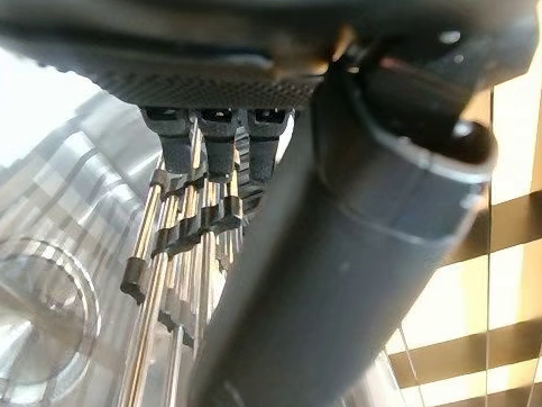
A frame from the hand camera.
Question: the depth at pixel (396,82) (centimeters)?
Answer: Along the camera's viewing axis, pixel (396,82) is 5.2 cm out.

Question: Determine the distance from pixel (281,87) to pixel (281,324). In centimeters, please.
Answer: The distance separating pixel (281,87) and pixel (281,324) is roughly 4.6 cm.

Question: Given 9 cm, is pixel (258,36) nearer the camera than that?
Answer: yes

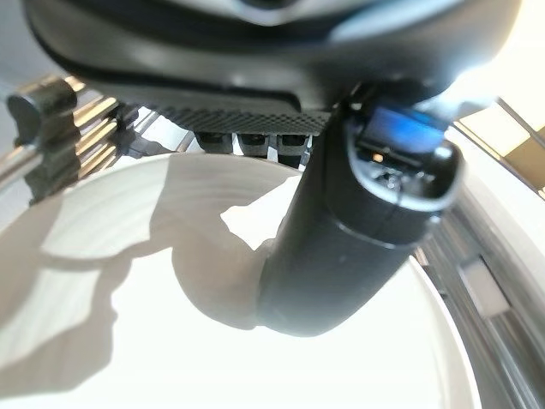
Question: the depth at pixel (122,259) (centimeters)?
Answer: Along the camera's viewing axis, pixel (122,259) is 11.9 cm out.

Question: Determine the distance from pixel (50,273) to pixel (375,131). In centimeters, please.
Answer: The distance separating pixel (50,273) and pixel (375,131) is roughly 12.8 cm.

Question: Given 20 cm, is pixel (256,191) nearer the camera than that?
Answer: yes

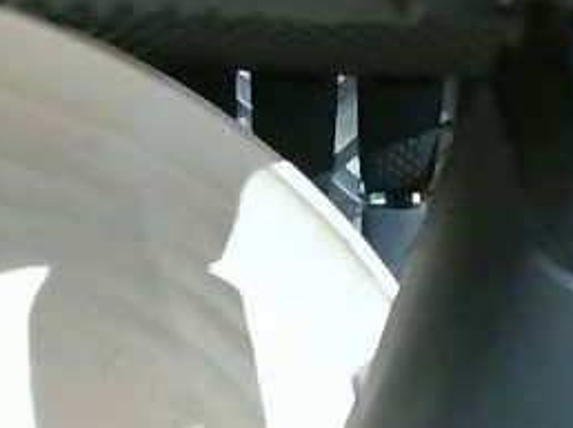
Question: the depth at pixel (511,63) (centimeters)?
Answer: Along the camera's viewing axis, pixel (511,63) is 5.4 cm out.

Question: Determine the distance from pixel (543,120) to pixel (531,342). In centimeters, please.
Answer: The distance separating pixel (543,120) and pixel (531,342) is roughly 1.7 cm.

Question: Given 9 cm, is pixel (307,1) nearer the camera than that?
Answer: yes

